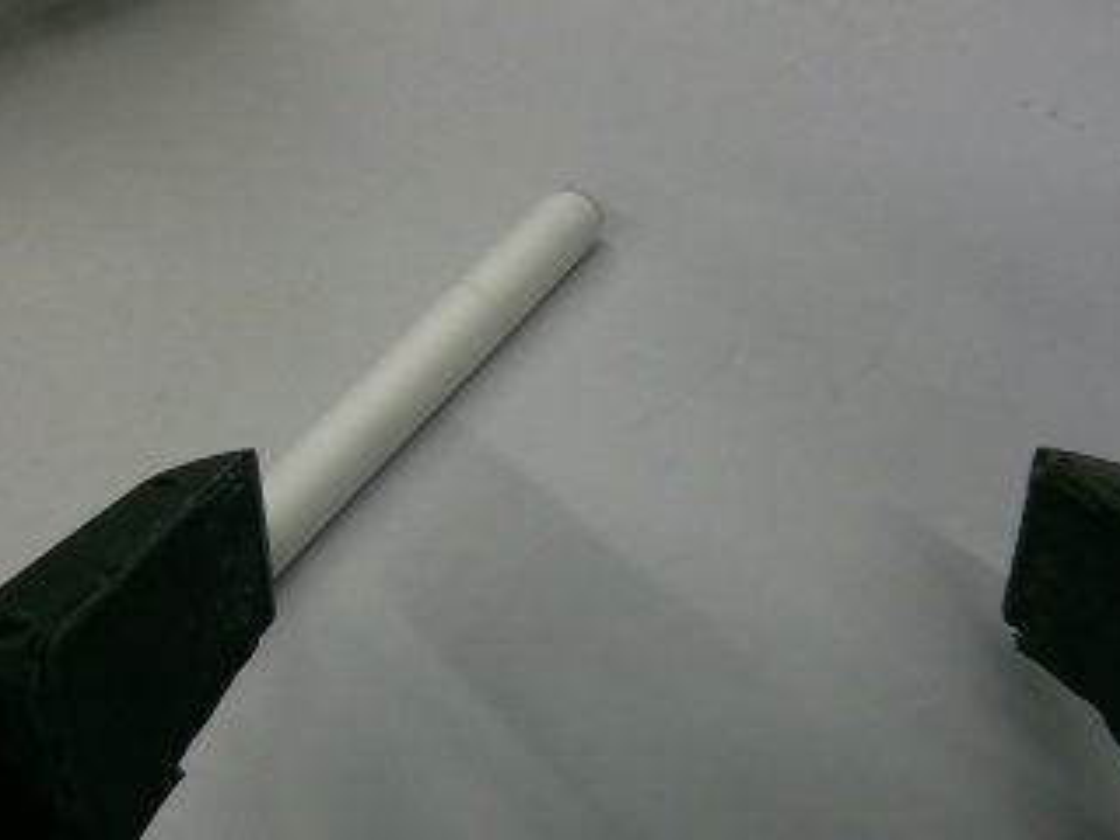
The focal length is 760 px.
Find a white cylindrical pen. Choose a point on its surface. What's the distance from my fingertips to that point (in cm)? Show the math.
Where the fingertips would meet: at (625, 463), depth ≈ 11.2 cm
White cylindrical pen: at (428, 369), depth ≈ 13.4 cm
Ahead = object depth − fingertip depth = 13.4 − 11.2 = 2.2 cm
Right of the fingertips ≈ -3.3 cm
Down from the fingertips ≈ -1.5 cm
Straight-line distance = √(ahead² + right² + down²) = √(2.2² + (-3.3)² + (-1.5)²) = 4.2 cm
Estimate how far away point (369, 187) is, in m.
0.164
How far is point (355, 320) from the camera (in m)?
0.147
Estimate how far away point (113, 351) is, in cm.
15.3
